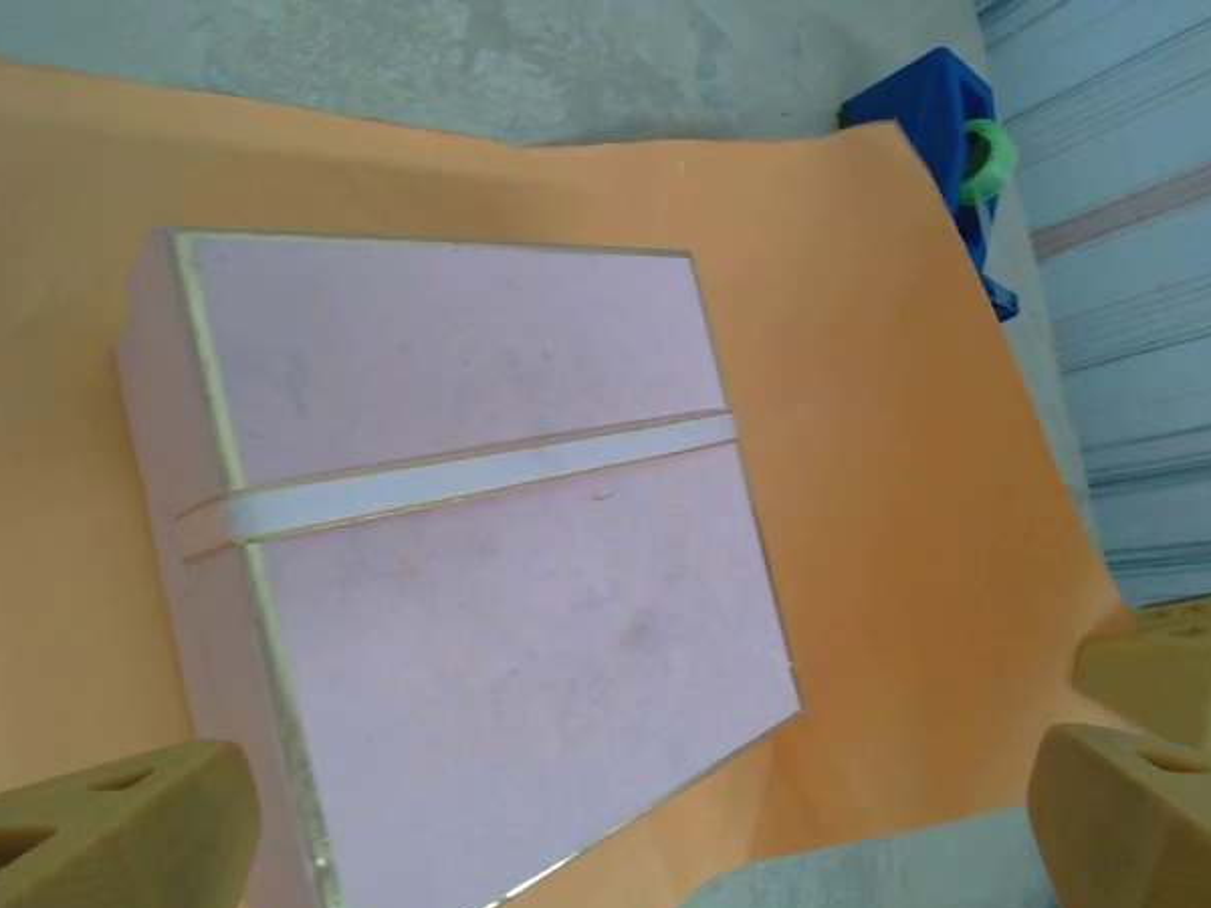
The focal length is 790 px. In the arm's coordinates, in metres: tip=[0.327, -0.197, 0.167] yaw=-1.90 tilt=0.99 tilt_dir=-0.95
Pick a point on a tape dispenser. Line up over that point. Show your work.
Tape dispenser: pixel (919, 111)
Spot straight below the gripper: (357, 743)
Offset right in the picture ≈ 0.281 m
Offset up in the picture ≈ 0.320 m
Picture right, in the arm's axes = (cos(yaw), sin(yaw)) = (cos(-1.90), sin(-1.90)) = (-0.323, -0.946)
Picture up, in the arm's axes = (-sin(yaw), cos(yaw)) = (0.946, -0.323)
Move = offset right × picture right + offset up × picture up = 0.281 × (-0.323, -0.946) + 0.320 × (0.946, -0.323) = (0.212, -0.369) m
Target = tip + move = (0.327, -0.197) + (0.212, -0.369) = (0.539, -0.566) m
Length of the move = √(0.212² + (-0.369)²) = 0.426 m
Lined up before the move (within 0.02 m)? 0.426 ≥ 0.02, so no
